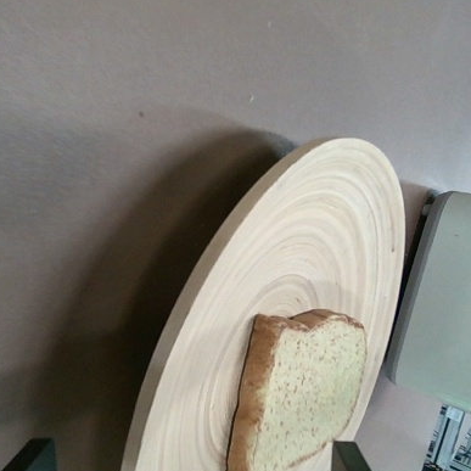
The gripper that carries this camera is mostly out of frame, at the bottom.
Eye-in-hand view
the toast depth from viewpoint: 12.4 inches
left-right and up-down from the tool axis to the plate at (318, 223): Right 2.6 inches; up 3.6 inches
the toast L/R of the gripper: Right
